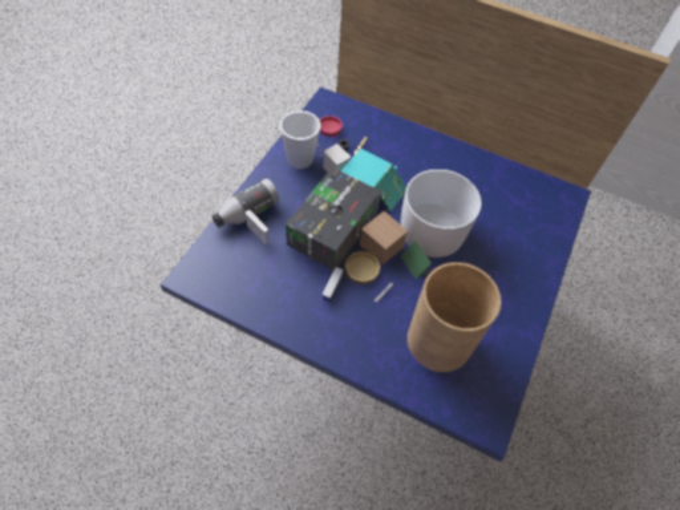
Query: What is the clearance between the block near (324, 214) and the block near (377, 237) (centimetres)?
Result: 1 centimetre
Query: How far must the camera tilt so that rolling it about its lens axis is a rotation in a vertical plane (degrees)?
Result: 57 deg
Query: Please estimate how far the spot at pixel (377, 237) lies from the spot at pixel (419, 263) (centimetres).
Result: 10 centimetres
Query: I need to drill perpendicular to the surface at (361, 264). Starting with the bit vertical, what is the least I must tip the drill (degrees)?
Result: 1 deg
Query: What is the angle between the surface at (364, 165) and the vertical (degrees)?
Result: 90 deg
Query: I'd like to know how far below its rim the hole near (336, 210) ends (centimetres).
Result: 1 centimetre
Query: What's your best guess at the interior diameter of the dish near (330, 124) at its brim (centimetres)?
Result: 5 centimetres
